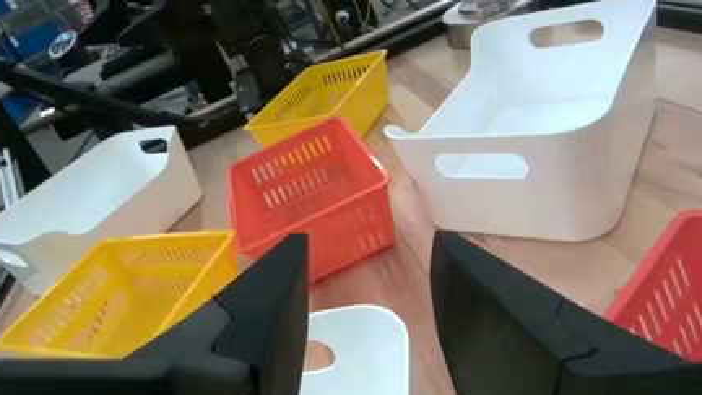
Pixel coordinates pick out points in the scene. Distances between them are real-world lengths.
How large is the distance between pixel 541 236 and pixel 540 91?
0.617 feet

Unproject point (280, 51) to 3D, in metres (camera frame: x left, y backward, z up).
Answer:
(0.097, -0.701, 0.199)

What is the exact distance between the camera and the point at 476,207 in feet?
1.15

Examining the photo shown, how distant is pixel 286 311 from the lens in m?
0.07

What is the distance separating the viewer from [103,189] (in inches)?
24.72

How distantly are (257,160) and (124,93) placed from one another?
710 mm

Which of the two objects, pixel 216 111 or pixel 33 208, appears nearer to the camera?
pixel 33 208

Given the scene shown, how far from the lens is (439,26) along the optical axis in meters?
0.77

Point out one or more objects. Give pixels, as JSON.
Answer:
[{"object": "white basket", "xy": [346, 358]}]

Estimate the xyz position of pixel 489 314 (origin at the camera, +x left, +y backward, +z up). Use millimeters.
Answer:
(-20, -79, -17)

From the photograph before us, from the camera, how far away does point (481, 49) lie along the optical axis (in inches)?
17.54

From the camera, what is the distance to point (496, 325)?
0.08 meters

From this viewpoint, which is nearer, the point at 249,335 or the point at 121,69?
the point at 249,335

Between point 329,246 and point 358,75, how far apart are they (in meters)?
0.31

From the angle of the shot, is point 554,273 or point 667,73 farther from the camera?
point 667,73

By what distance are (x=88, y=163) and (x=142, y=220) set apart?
154 millimetres

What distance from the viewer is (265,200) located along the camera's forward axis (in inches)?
19.65

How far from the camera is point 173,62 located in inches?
42.14
